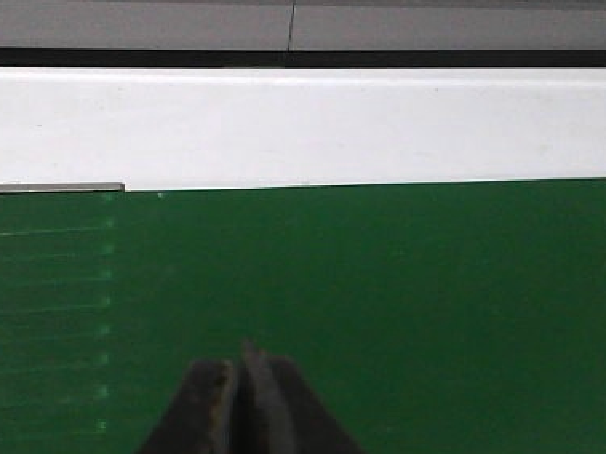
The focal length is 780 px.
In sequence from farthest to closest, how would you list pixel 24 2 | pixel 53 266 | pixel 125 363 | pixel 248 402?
pixel 24 2
pixel 53 266
pixel 125 363
pixel 248 402

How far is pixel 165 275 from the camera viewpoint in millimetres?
348

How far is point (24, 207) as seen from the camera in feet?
1.196

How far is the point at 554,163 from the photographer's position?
0.528m

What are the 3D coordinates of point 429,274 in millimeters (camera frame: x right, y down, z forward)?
(57, 22, 364)

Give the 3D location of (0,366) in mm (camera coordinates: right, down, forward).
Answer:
(-122, 57, 308)

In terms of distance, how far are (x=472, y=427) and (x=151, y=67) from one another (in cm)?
35.7

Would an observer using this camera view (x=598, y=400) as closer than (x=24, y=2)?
Yes

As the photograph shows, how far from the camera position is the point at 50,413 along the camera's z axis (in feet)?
0.977

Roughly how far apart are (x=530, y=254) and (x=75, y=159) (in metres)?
0.278

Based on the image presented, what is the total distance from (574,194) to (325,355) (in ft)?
0.541

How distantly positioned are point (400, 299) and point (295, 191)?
0.078 meters

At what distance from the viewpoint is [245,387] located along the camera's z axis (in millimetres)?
113

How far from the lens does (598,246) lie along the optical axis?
0.386 metres

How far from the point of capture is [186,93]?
21.28 inches

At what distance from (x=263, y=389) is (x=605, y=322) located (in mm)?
285

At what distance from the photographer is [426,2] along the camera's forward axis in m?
0.543

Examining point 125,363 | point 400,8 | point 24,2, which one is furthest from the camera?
point 400,8

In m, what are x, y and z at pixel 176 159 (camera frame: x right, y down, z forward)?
(-0.081, -0.044, 0.497)

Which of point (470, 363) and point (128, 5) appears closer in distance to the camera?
point (470, 363)

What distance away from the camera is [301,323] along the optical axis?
1.112 ft

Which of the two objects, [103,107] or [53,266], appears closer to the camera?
[53,266]

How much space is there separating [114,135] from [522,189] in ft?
0.841
